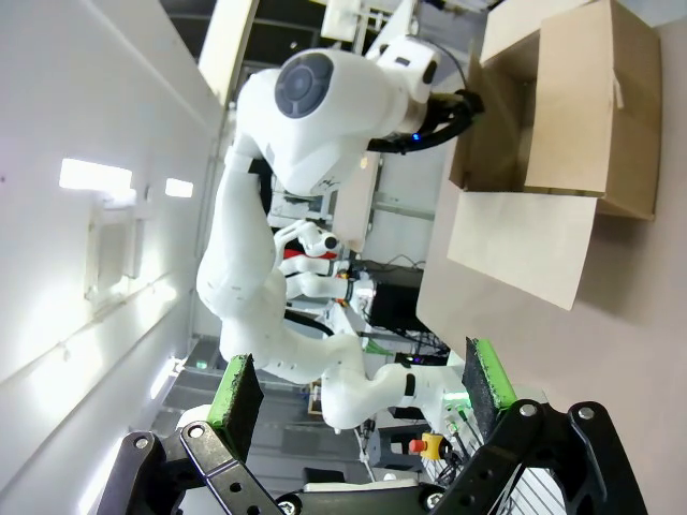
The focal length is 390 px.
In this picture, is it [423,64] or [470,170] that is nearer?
[423,64]

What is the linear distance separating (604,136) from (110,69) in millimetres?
2862

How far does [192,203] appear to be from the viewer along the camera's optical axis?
4.824 meters

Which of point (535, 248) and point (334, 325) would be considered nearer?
point (535, 248)

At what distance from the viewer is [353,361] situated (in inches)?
35.12

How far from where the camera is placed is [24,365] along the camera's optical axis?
1670 millimetres

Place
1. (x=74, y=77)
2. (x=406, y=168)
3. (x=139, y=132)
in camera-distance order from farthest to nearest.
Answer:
1. (x=406, y=168)
2. (x=139, y=132)
3. (x=74, y=77)

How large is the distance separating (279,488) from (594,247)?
3.887 metres

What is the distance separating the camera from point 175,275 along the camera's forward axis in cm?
458.5

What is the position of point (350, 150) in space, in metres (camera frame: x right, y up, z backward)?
(0.007, 0.124, -0.411)

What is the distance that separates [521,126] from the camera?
0.661 meters

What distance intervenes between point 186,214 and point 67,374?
2.854m

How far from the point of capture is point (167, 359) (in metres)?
4.500

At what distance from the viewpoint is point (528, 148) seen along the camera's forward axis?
2.096 feet

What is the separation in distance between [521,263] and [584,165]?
0.513 ft

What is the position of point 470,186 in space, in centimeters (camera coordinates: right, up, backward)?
(22.0, 13.9, -65.1)

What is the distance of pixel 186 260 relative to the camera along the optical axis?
498.1 centimetres

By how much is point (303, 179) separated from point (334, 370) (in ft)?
1.819

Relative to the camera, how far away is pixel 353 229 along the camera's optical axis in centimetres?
217.4

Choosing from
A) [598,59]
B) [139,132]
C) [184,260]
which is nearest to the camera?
[598,59]

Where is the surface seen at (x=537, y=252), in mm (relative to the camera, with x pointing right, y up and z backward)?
(235, 16, -439)

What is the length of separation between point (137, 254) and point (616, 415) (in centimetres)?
365.3

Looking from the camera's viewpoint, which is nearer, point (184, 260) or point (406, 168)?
point (406, 168)
